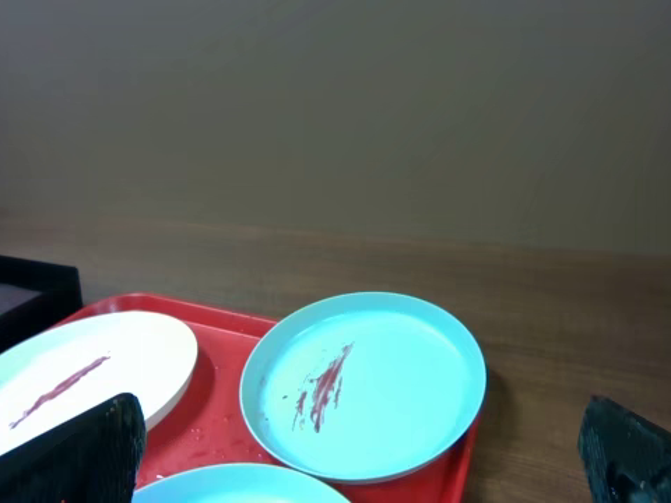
<question>Imagine someone sliding the plate located at 364,375 over to the red tray located at 200,438. Right or left, in the image?</question>
<answer>left</answer>
<question>Would the fingertips end up short of the red tray located at 200,438 if the gripper moved forward exactly 30 cm?</question>
<answer>no</answer>
